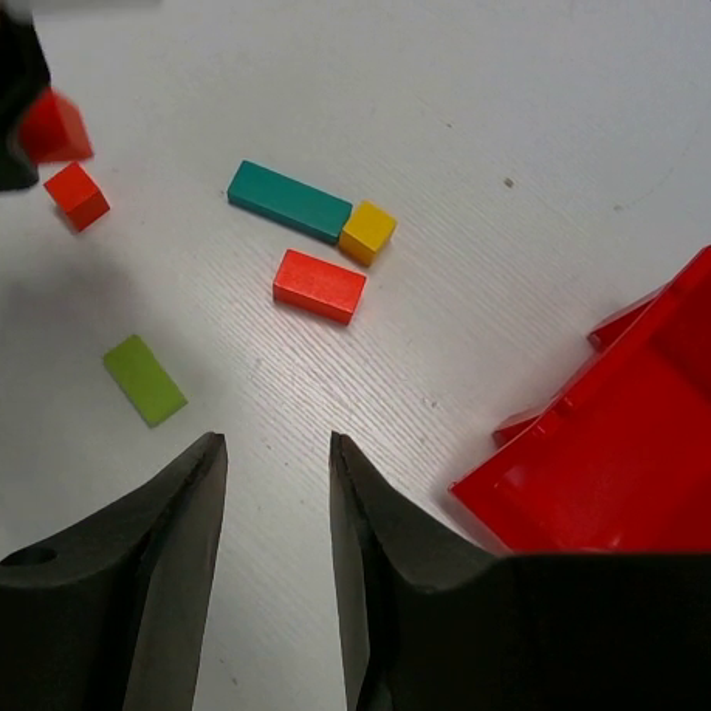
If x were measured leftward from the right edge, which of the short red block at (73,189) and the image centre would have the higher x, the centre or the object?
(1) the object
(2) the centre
1
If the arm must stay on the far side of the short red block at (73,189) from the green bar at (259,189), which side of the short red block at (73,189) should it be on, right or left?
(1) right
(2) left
2
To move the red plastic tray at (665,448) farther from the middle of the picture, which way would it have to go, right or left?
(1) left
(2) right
2
